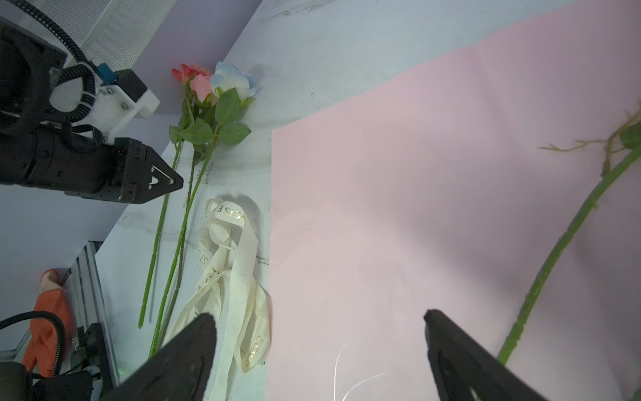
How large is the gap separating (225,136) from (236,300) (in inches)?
9.74

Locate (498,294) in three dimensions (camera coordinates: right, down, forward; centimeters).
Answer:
(13.8, 7.1, 17.0)

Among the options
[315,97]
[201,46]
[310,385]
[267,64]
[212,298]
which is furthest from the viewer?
[201,46]

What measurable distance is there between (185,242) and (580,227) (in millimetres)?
447

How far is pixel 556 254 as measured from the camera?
6.16 inches

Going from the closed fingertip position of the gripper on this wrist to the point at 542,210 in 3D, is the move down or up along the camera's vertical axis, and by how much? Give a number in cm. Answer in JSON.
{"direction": "up", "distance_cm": 3.9}

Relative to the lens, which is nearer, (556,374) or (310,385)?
(556,374)

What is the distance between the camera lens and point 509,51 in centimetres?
22.3

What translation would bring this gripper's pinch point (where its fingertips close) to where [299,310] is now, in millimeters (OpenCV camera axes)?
(-16, 64, 142)

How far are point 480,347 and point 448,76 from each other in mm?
257

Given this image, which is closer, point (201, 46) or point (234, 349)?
point (234, 349)

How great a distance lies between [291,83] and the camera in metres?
0.36

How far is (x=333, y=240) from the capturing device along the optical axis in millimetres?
245

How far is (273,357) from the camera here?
23.4cm

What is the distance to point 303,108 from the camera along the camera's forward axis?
333 mm

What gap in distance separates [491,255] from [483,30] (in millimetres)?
225

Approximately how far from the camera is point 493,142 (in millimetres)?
204

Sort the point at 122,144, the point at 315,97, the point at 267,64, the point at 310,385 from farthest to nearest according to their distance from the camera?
the point at 267,64 → the point at 315,97 → the point at 122,144 → the point at 310,385

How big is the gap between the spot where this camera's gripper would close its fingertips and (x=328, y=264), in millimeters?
146

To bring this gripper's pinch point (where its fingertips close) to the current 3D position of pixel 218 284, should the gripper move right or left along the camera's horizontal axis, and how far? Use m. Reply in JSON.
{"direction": "left", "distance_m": 0.121}

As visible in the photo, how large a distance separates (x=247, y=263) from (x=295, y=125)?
0.621 feet

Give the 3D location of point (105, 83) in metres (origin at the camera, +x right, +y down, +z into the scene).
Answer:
(-0.217, -0.108, 0.232)

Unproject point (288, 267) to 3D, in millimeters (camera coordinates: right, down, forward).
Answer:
(-31, 79, 259)

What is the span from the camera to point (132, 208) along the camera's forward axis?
0.47 meters

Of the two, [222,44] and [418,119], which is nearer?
[418,119]

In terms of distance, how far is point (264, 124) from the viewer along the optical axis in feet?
1.19

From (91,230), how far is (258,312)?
51.8 centimetres
